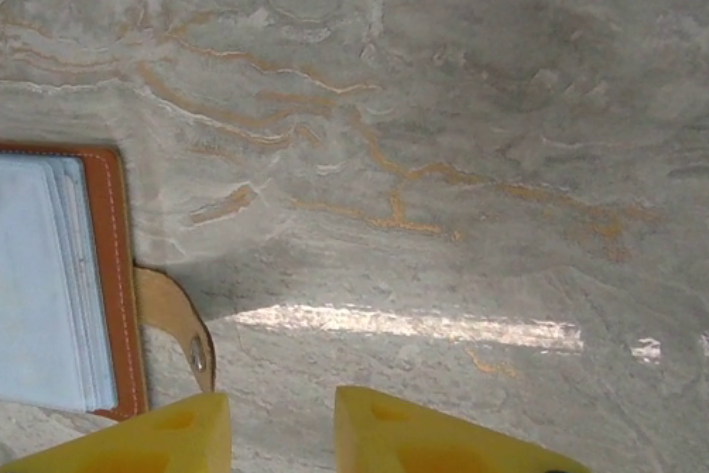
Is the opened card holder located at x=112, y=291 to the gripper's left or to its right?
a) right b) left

b)

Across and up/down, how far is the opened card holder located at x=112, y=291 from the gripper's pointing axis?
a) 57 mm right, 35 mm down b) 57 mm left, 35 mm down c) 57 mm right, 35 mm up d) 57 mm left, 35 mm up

b)

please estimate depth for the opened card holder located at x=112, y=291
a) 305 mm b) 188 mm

b)

